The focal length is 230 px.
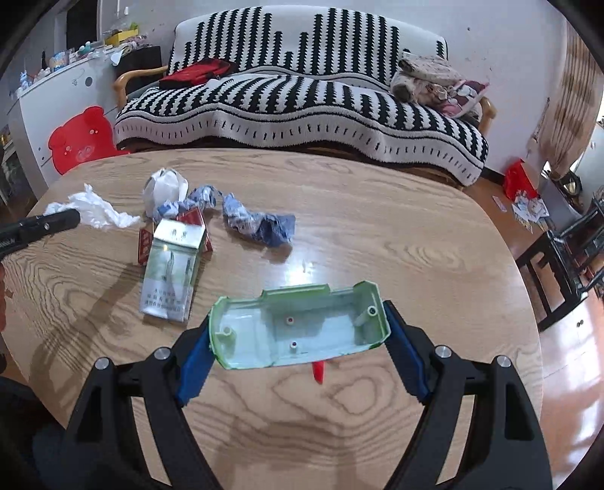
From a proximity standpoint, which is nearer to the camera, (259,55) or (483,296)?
(483,296)

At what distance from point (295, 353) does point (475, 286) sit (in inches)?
11.53

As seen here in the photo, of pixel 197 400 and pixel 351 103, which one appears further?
pixel 351 103

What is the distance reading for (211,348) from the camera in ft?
0.27

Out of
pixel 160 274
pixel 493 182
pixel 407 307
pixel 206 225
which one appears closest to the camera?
pixel 160 274

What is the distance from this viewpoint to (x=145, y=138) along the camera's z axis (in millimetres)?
743

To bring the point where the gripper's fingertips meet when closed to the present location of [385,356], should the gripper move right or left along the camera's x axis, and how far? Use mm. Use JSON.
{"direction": "right", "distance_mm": 79}

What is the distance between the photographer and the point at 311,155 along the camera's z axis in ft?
1.38

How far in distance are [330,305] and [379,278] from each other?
0.17 metres

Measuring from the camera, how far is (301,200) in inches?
13.07

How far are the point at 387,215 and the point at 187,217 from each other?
0.28m

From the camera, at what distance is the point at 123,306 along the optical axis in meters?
0.20

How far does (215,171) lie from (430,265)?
37.3 centimetres

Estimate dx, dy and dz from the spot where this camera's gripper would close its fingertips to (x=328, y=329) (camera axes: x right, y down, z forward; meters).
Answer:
(0.010, -0.001, -0.032)

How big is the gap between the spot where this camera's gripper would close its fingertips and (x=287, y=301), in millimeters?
33

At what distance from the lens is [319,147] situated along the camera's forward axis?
2.495 ft

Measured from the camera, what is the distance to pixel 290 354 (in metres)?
0.09

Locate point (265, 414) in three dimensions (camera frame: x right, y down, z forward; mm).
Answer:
(-32, 142, 158)

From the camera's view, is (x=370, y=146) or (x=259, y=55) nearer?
(x=370, y=146)

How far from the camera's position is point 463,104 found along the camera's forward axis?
63.5cm

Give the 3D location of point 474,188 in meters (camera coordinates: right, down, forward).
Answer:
(1.280, -0.444, 1.337)

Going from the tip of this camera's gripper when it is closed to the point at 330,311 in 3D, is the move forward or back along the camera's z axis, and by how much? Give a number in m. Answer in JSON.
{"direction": "back", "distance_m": 0.027}

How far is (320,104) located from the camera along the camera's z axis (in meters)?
0.66

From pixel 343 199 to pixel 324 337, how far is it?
276 mm

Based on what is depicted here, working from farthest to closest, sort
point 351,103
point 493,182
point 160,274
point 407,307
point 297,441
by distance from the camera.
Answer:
1. point 493,182
2. point 351,103
3. point 407,307
4. point 160,274
5. point 297,441

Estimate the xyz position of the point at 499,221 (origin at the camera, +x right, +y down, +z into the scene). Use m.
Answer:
(1.314, -0.176, 1.129)

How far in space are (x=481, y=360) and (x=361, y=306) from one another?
0.23m
